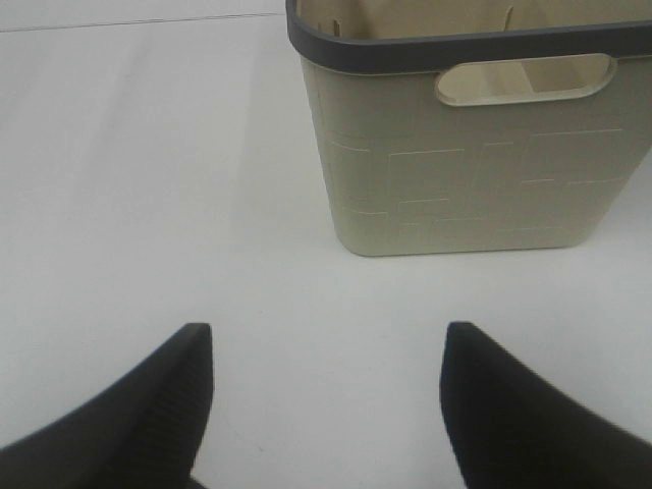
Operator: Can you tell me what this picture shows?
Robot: A plastic bin with a dark rim sits on a pale, smooth surface, with two dark gripper fingers in the foreground.
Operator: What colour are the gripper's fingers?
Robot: Black or very dark grey.
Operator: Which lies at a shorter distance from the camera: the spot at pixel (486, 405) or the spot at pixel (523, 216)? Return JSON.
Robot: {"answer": "spot at pixel (486, 405)"}
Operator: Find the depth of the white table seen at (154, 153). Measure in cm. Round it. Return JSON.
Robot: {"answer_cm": 51}
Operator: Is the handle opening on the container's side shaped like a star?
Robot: No, the handle opening is a wide slot with rounded ends.
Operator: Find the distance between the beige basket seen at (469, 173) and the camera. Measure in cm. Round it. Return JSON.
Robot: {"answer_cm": 33}
